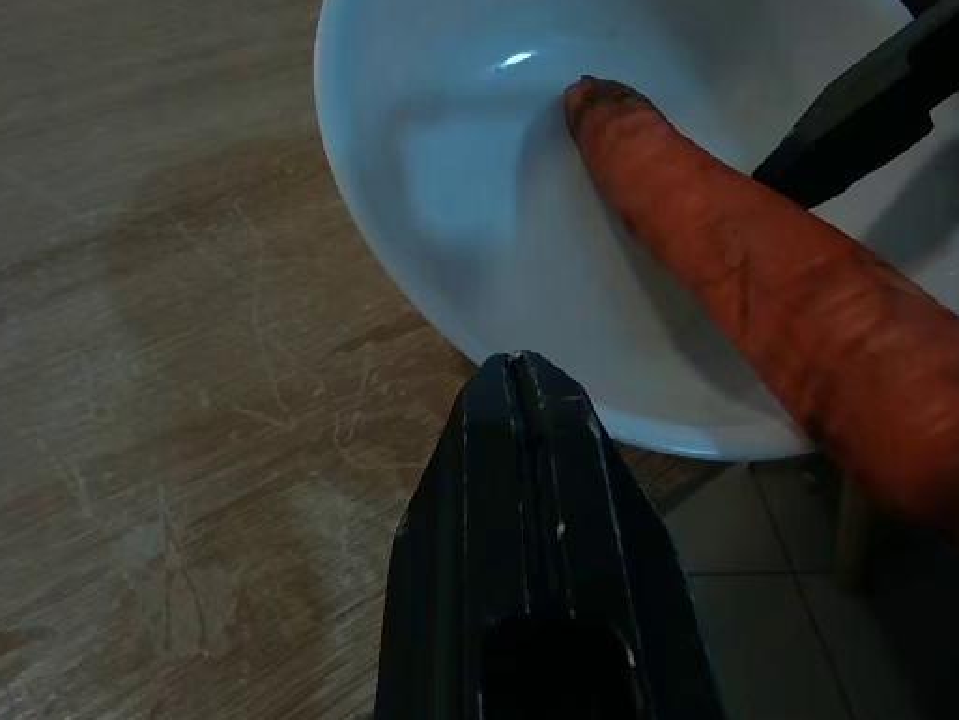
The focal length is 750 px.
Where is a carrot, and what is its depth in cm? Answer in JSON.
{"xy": [944, 431], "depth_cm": 11.2}
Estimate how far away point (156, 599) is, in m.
0.144
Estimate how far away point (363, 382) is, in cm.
18.7
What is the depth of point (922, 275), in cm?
16.5
